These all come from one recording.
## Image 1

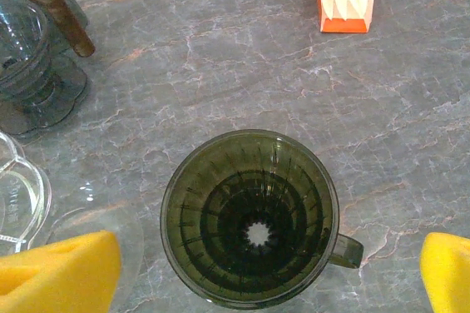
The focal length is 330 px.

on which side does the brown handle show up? Left.
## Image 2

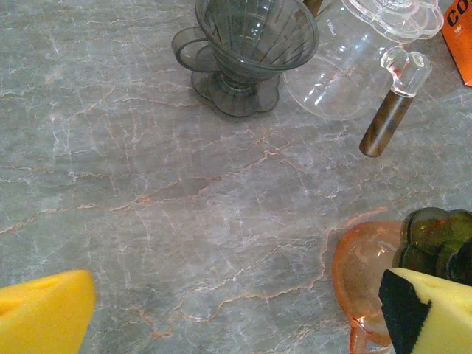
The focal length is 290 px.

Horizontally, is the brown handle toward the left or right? Right.
